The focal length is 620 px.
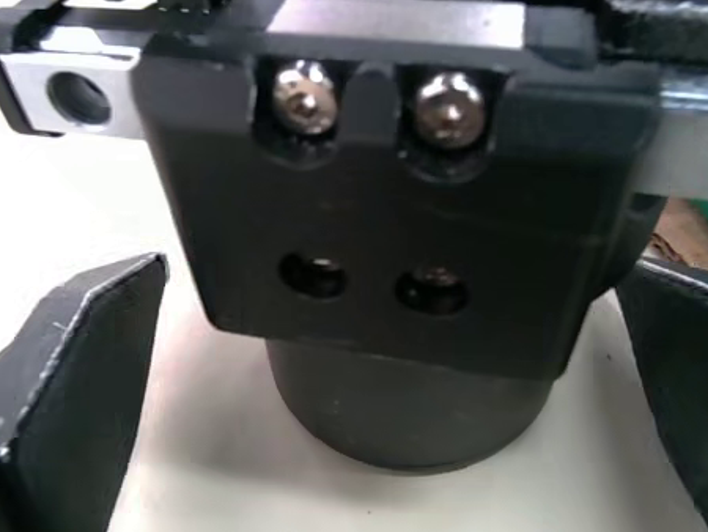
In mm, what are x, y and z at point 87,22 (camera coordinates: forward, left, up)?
(60, 26, 24)

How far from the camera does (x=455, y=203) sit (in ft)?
0.164

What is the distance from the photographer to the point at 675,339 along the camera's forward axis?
0.080 meters

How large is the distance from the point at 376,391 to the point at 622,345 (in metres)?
0.049

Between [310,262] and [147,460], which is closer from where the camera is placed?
[310,262]

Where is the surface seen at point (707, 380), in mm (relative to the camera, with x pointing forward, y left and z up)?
(74, -42, -13)

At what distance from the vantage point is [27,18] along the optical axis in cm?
5.9

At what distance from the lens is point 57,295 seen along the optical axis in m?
0.072

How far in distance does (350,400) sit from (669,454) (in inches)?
1.71

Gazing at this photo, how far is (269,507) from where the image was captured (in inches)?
3.44

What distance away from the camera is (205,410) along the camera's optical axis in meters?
0.097

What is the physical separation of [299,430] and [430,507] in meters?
0.022

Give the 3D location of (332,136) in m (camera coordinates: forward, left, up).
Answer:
(0.050, 0.002, 0.011)

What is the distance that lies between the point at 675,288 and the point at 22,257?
0.110 metres

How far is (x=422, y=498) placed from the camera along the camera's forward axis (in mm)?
88

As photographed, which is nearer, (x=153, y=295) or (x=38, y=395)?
(x=38, y=395)

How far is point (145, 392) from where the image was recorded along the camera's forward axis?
0.324 ft

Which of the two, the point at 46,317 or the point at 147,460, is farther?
the point at 147,460

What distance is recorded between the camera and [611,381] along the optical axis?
9.9cm

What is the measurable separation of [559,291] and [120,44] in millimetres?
46

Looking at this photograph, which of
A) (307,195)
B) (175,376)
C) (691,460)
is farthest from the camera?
(175,376)

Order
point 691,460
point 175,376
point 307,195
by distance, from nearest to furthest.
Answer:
point 307,195
point 691,460
point 175,376

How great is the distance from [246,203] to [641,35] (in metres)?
0.037
